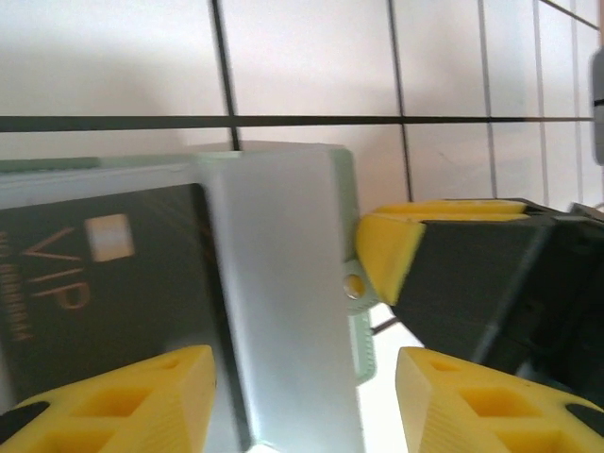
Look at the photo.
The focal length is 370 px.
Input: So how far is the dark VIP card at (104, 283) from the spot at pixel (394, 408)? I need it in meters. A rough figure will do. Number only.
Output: 0.16
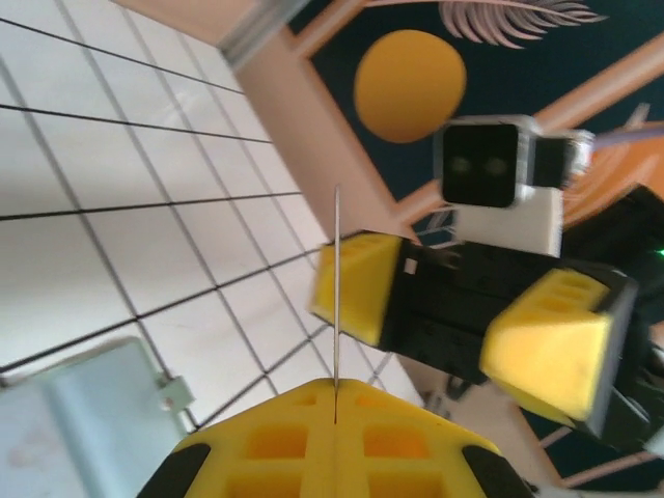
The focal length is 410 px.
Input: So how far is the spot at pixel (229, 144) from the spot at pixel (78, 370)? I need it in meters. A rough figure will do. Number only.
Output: 0.39
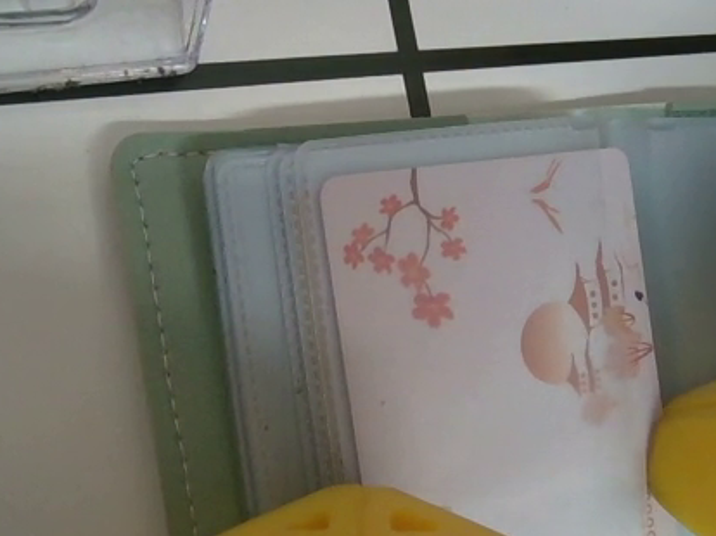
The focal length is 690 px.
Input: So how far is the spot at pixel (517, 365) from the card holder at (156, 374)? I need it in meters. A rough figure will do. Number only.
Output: 0.05
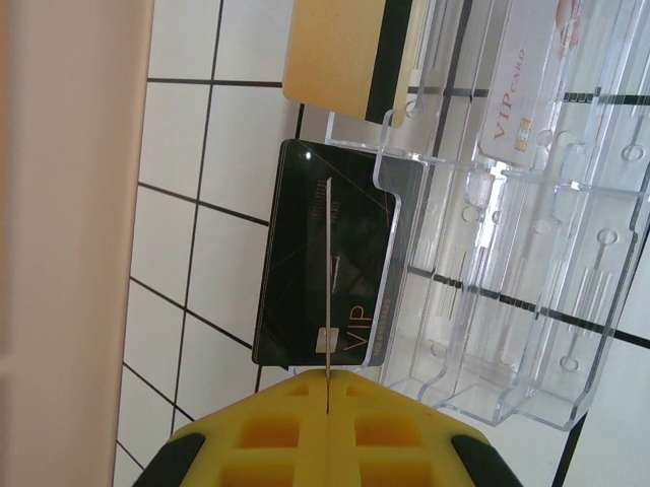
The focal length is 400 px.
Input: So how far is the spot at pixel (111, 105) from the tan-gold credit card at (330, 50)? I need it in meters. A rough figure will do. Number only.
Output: 0.34
